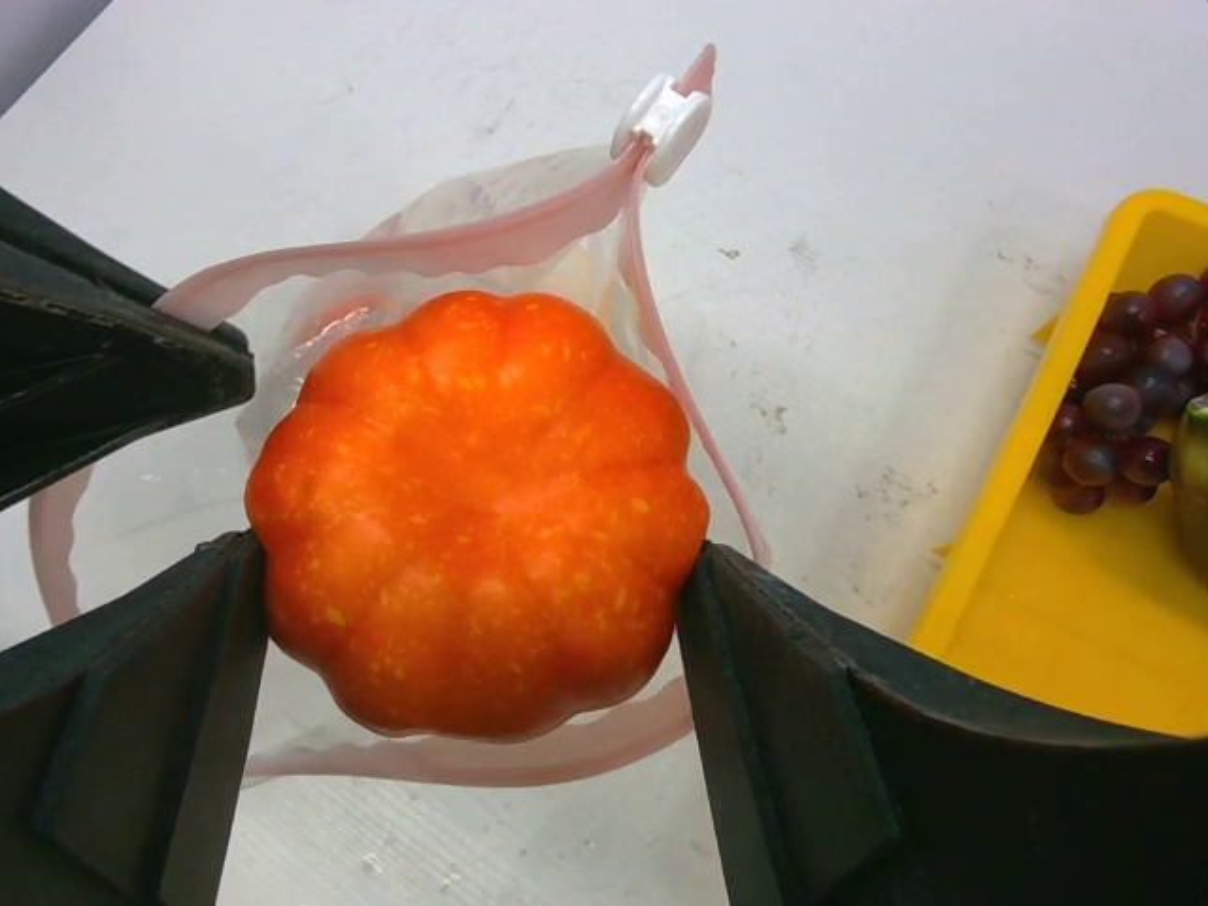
> Determine whether the orange pumpkin @ (x=476, y=504) is narrower than 90 millimetres. Return a boolean.
True
> Find the distance between the yellow tray @ (x=1071, y=614) and the camera. Use mm. Reply in plain English.
Looks like 371 millimetres.
> Work out how far the orange pumpkin @ (x=476, y=504) is from the camera's viewpoint. Use mm. Reply in plain English.
125 millimetres, roughly.
